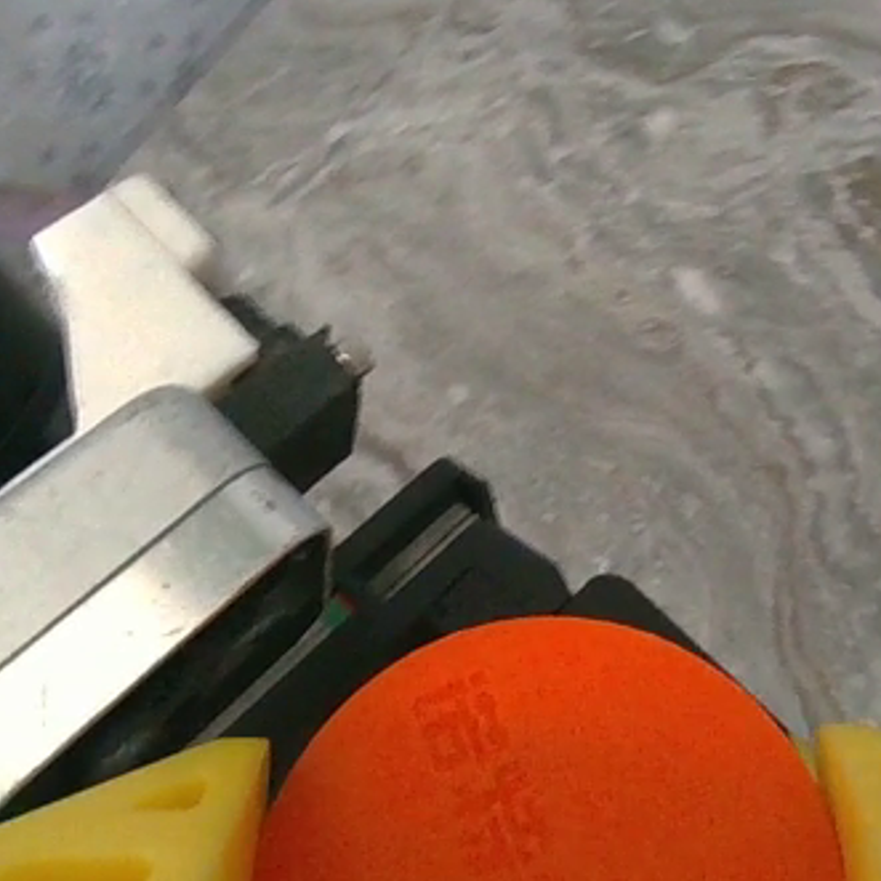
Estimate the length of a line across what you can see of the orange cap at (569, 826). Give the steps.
True size ~ 4.1 cm
Opposite edges: (264, 826), (831, 826)
Size in pixels = 831 - 264 = 567 px
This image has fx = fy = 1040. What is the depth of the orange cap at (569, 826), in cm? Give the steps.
Distance = focal length * true size / size in pixels = 1040 * 4.1 / 567 = 7.5 cm
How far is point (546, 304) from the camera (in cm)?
47.7
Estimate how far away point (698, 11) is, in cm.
55.2
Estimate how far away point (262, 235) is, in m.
0.590
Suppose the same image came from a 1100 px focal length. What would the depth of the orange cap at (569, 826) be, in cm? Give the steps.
Distance = focal length * true size / size in pixels = 1100 * 4.1 / 567 = 8.0 cm
